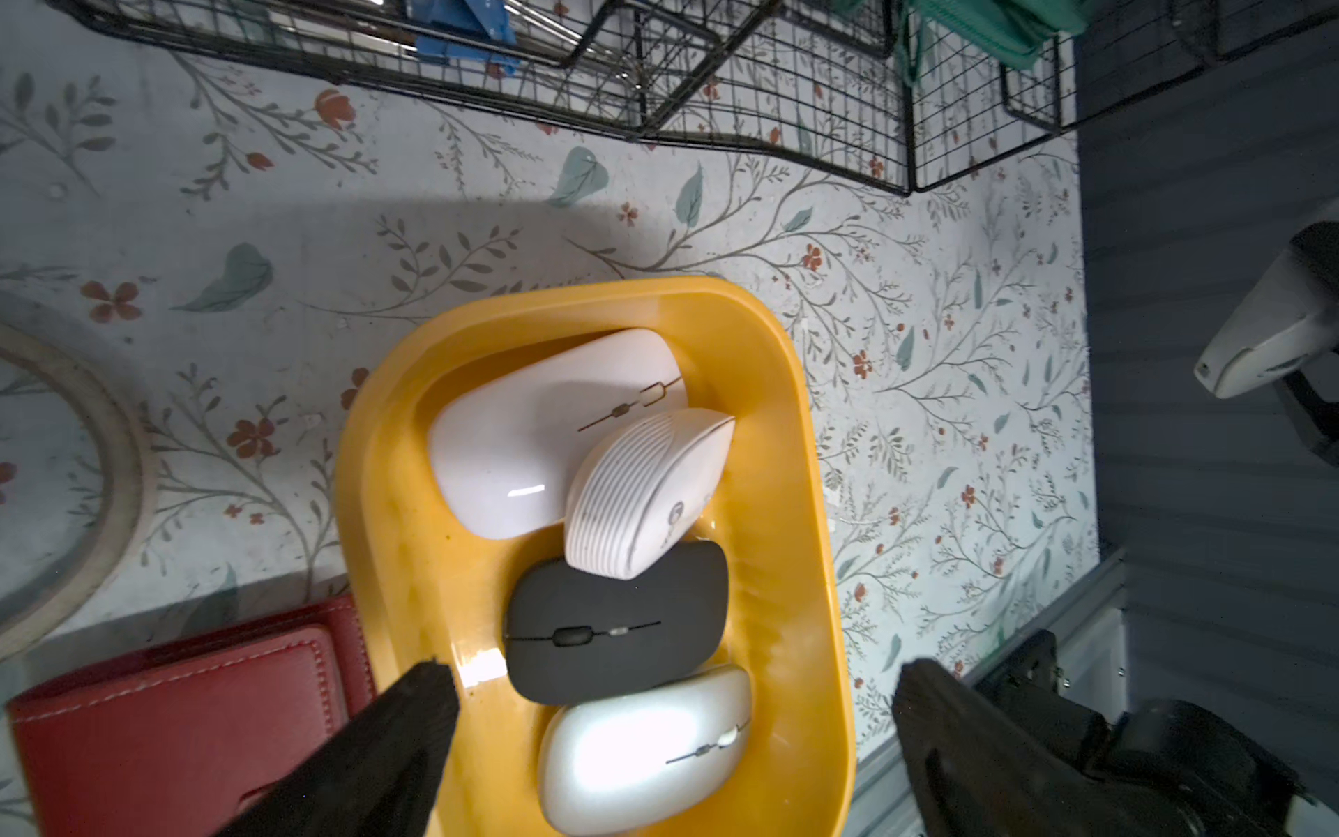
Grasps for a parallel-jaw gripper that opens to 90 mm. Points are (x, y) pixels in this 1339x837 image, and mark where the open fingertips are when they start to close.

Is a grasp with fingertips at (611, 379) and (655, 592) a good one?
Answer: Yes

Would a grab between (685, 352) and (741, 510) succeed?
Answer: No

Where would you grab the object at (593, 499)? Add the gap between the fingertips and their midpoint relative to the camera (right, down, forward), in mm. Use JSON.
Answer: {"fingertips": [[618, 386], [684, 554]], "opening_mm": 72, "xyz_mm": [-6, 21, 189]}

